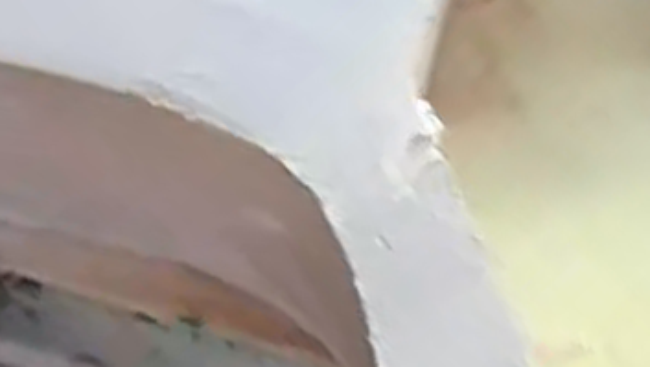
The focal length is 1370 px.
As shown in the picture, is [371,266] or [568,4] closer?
[371,266]

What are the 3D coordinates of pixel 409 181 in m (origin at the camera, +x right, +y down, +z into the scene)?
(0.022, 0.000, 0.359)

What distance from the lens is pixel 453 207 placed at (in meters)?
0.358

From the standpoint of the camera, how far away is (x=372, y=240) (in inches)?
13.87

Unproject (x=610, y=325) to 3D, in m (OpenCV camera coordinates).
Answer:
(0.091, 0.045, 0.434)

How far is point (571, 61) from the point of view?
1.533 ft

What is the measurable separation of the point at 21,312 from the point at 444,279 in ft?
0.665

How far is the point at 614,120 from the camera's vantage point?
0.459 meters

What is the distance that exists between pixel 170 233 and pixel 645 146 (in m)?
0.166

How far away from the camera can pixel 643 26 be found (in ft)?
1.552

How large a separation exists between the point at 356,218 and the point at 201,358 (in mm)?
150

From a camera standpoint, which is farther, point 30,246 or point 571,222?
point 30,246

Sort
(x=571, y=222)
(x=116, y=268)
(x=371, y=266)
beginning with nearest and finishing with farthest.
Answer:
(x=371, y=266), (x=571, y=222), (x=116, y=268)

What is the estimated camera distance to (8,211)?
492 mm

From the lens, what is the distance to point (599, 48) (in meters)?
0.469

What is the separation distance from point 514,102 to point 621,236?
0.058m

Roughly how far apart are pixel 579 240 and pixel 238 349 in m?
0.128

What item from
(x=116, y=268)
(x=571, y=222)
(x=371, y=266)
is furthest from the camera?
(x=116, y=268)

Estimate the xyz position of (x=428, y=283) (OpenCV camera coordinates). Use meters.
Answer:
(0.026, 0.025, 0.350)

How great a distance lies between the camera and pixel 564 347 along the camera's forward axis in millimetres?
433

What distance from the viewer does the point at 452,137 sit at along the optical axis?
455 mm
